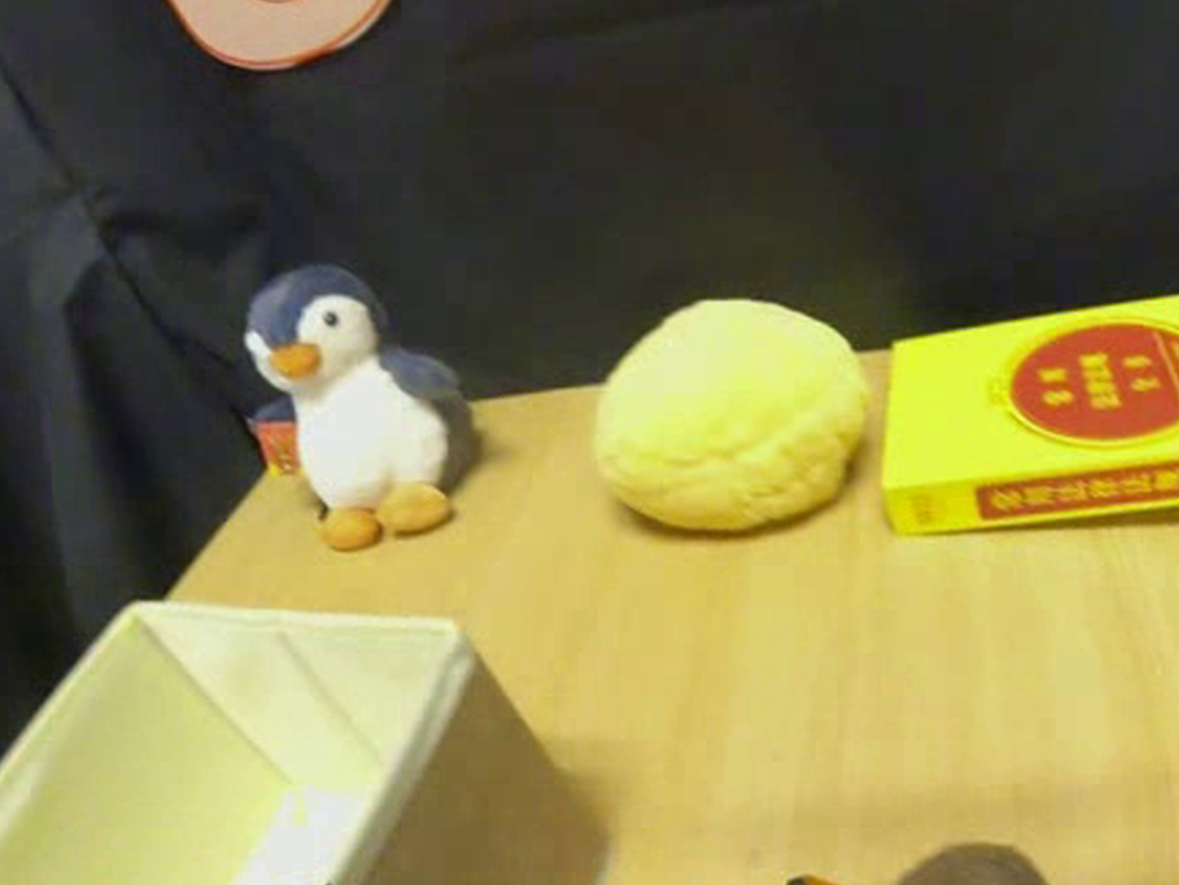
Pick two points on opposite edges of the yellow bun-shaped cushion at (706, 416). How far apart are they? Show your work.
Real size ~ 15.6 cm
Opposite edges: (596, 416), (866, 416)
Apparent size = 866 - 596 = 270 px
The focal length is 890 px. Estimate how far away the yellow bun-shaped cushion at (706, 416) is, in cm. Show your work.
Distance = focal length * real size / apparent size = 890 * 15.6 / 270 = 51.4 cm
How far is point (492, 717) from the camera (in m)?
0.292
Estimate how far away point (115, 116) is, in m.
0.780
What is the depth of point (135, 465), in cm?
96.4
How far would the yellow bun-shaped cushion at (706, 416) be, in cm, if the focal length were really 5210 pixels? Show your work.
Distance = focal length * real size / apparent size = 5210 * 15.6 / 270 = 301.0 cm
